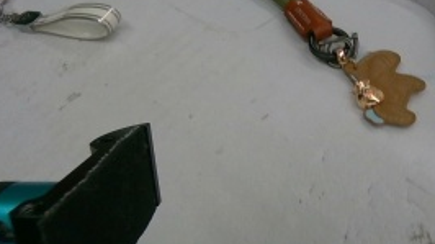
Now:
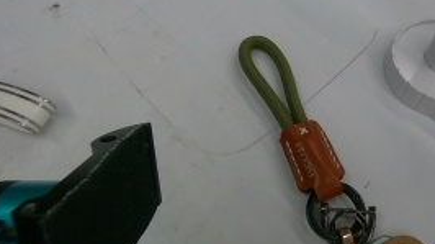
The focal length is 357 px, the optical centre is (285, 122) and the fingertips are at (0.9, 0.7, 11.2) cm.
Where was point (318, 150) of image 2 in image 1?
[311, 10]
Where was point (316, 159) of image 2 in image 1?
[311, 15]
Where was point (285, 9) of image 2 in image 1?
out of view
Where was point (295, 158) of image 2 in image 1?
[295, 17]
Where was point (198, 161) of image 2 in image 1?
[227, 37]
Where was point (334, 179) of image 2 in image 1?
[326, 24]
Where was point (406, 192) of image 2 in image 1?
[379, 31]
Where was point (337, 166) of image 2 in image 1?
[326, 18]
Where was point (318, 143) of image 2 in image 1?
[310, 7]
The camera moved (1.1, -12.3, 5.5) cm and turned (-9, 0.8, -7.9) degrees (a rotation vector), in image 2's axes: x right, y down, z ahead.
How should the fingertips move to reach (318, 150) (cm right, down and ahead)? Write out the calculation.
Match in image 1: (311, 10)
Lens distortion: small
Without the rotation = (311, 10) rotated by (9, -0.8, 7.9) degrees = (328, -50)
Disparity in y = -50 - 150 = -200 px
Pixels from centre = -50 - 122 = -172 px
Depth = (focal length * move down - pixels from centre * move ahead) / disparity = (357 * (-12.3) - (-172) * 5.5) / (-200) = (-4391.1 - (-946)) / (-200) = -3445.1 / (-200) = 17.2 cm
Right of the camera = (x - centre x) * depth / focal length = (318 - 285) * 17.2 / 357 = 1.6 cm
Down from the camera = (y - centre y) * depth / focal length = (150 - 122) * 17.2 / 357 = 1.3 cm
From the fingertips = (right, down, depth) - fingertips = (1.6, 1.3, 17.2) - (0.9, 0.7, 11.2) = (0.7, 0.6, 6.0) cm
Between the fingers? no
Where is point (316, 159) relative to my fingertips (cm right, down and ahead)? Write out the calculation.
Match in image 1: (311, 15)
Lens distortion: small
Without the rotation = (311, 15) rotated by (9, -0.8, 7.9) degrees = (327, -45)
Disparity in y = -45 - 159 = -204 px
Pixels from centre = -45 - 122 = -167 px
Depth = (focal length * move down - pixels from centre * move ahead) / disparity = (357 * (-12.3) - (-167) * 5.5) / (-204) = (-4391.1 - (-918.5)) / (-204) = -3472.6 / (-204) = 17.0 cm
Right of the camera = (x - centre x) * depth / focal length = (316 - 285) * 17.0 / 357 = 1.5 cm
Down from the camera = (y - centre y) * depth / focal length = (159 - 122) * 17.0 / 357 = 1.8 cm
From the fingertips = (right, down, depth) - fingertips = (1.5, 1.8, 17.0) - (0.9, 0.7, 11.2) = (0.6, 1.1, 5.8) cm
Between the fingers? no
